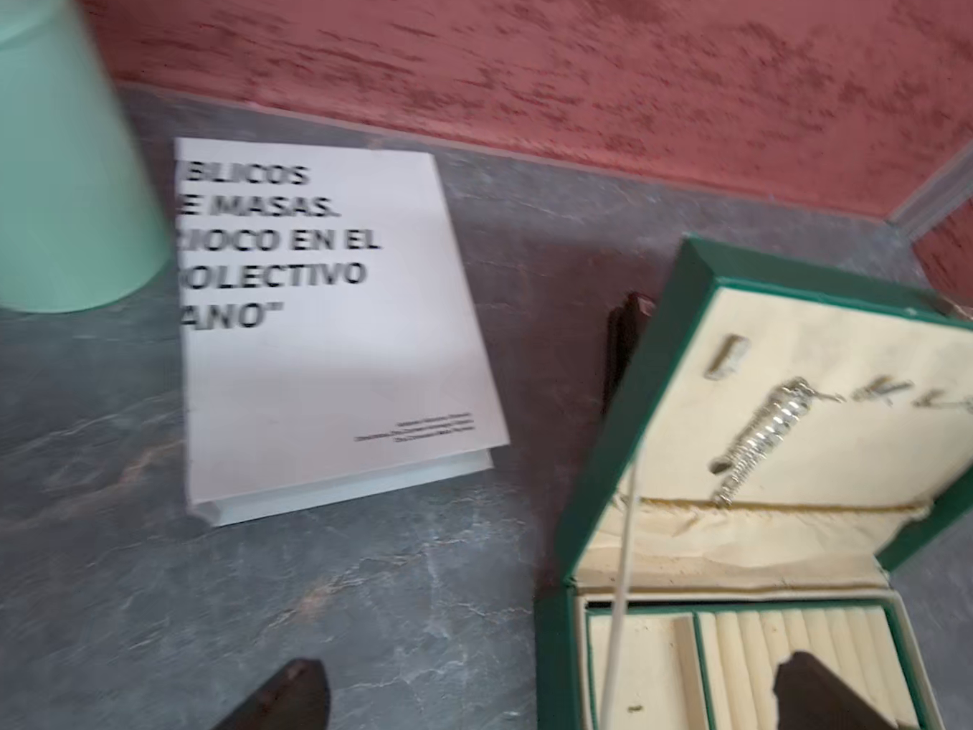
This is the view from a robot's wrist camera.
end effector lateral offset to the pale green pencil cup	232 millimeters to the left.
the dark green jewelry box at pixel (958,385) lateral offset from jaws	190 millimeters to the right.
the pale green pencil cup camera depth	206 millimeters.
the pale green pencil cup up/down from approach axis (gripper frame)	78 millimeters up.
